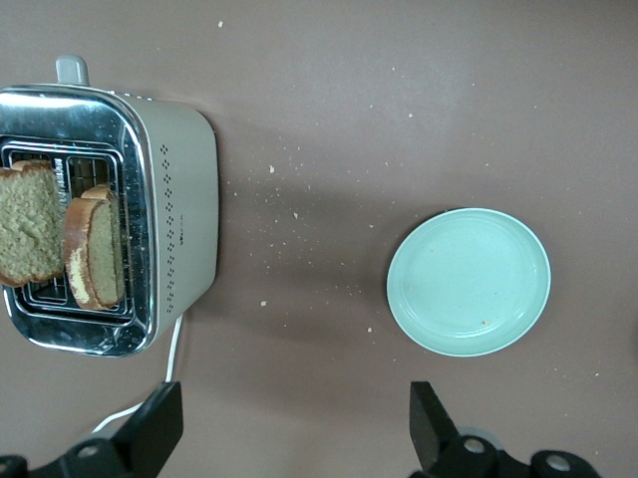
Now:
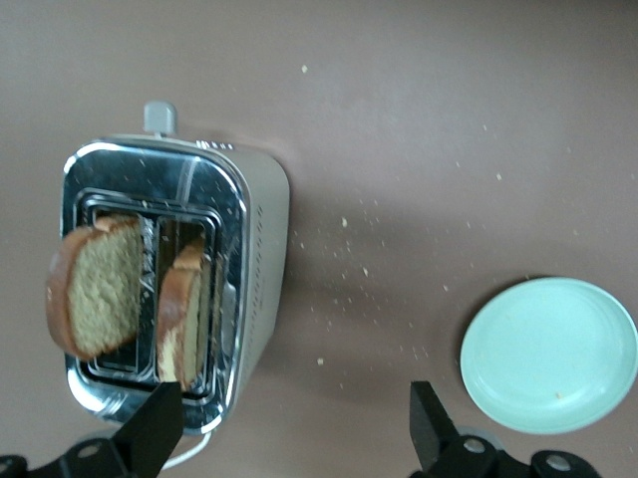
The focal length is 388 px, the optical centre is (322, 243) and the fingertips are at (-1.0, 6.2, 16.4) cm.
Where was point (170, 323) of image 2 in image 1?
[74, 244]
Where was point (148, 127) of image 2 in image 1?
[60, 80]
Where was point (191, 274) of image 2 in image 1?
[95, 202]
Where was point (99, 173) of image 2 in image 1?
[8, 118]
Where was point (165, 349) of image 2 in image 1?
[73, 267]
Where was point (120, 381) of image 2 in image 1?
[54, 311]
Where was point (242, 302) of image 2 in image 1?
[151, 230]
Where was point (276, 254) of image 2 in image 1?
[201, 197]
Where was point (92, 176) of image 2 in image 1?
[2, 121]
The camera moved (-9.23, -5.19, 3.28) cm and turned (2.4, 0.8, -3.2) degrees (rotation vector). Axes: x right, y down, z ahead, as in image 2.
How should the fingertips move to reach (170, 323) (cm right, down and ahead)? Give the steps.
In image 1: (74, 244)
Lens distortion: small
Without the rotation = (74, 244) rotated by (-2.4, -0.8, 3.2) degrees = (66, 246)
Parallax in x = 66 - 170 = -104 px
Pixels from centre = 66 - 322 = -256 px
Depth = (focal length × move right - pixels from centre × move ahead) / parallax = (388 × (-9.23) - (-256) × 3.28) / (-104) = (-3581.24 - (-839.68)) / (-104) = -2741.56 / (-104) = 26.4 cm
Right of the camera = (x - centre x) × depth / focal length = (170 - 322) × 26.4 / 388 = -10.3 cm
Down from the camera = (y - centre y) × depth / focal length = (323 - 243) × 26.4 / 388 = 5.4 cm
Offset = (right, down, depth) - fingertips = (-10.3, 5.4, 26.4) - (-1.0, 6.2, 16.4) = (-9.3, -0.8, 10.0) cm
Is that point where the fingertips would close? no
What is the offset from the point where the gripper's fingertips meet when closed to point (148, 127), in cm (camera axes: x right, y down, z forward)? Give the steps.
In image 1: (60, 80)
Lens distortion: small
Without the rotation = (60, 80) rotated by (-2.4, -0.8, 3.2) degrees = (66, 83)
Parallax in x = 66 - 148 = -82 px
Pixels from centre = 66 - 322 = -256 px
Depth = (focal length × move right - pixels from centre × move ahead) / parallax = (388 × (-9.23) - (-256) × 3.28) / (-82) = (-3581.24 - (-839.68)) / (-82) = -2741.56 / (-82) = 33.4 cm
Right of the camera ≈ -15.1 cm
Down from the camera ≈ -10.1 cm
Offset = (right, down, depth) - fingertips = (-15.1, -10.1, 33.4) - (-1.0, 6.2, 16.4) = (-14.1, -16.3, 17.0) cm
Is that point where the fingertips would close? no
